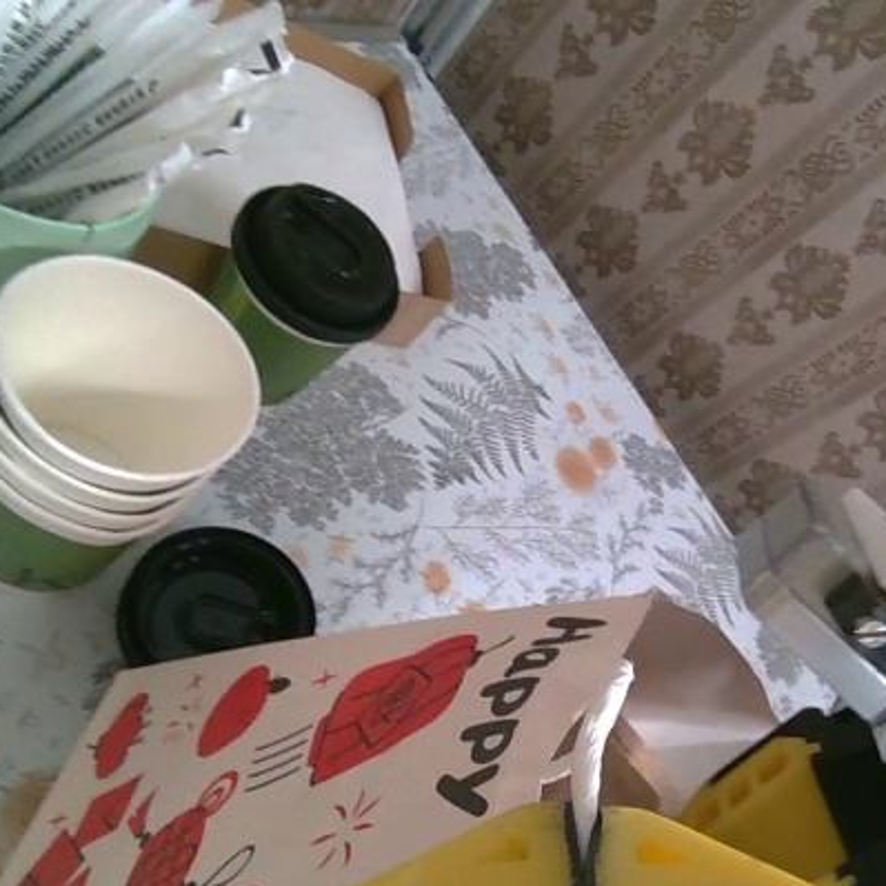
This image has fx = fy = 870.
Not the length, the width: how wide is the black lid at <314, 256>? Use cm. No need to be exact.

9 cm.

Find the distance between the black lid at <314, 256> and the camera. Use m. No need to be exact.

0.42 m.

